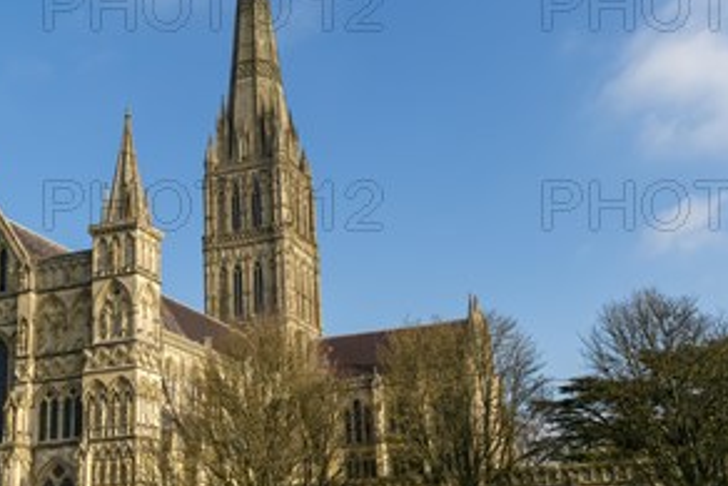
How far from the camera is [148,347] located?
4881cm

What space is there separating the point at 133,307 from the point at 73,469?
326 inches

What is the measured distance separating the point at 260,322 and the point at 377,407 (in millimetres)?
14886

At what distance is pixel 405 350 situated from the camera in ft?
133

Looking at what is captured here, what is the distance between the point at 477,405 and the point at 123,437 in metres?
17.4

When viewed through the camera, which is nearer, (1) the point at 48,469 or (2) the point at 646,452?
(2) the point at 646,452

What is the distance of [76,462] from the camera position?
47.4m

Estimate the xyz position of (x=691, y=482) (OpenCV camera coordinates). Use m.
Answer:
(11.06, 8.16, 35.06)

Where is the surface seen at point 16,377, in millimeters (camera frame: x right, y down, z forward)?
(-17521, 6802, 49605)

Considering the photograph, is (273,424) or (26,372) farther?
(26,372)

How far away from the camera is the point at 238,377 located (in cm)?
4144

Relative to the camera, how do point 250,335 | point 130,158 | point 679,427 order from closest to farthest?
1. point 679,427
2. point 250,335
3. point 130,158

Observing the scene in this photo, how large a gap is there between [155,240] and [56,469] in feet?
40.8

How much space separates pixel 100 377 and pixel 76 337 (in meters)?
3.28

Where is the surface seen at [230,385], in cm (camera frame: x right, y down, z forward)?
(-551, 587, 4116)

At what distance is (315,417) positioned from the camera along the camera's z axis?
40.6m

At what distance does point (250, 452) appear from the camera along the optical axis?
126 ft

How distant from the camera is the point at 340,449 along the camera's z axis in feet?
147

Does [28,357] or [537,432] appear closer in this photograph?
[537,432]

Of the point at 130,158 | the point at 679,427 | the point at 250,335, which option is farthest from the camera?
the point at 130,158

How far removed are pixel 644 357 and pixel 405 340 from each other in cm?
920

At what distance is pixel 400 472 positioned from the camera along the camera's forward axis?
40428 mm

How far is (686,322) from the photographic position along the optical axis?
129 ft
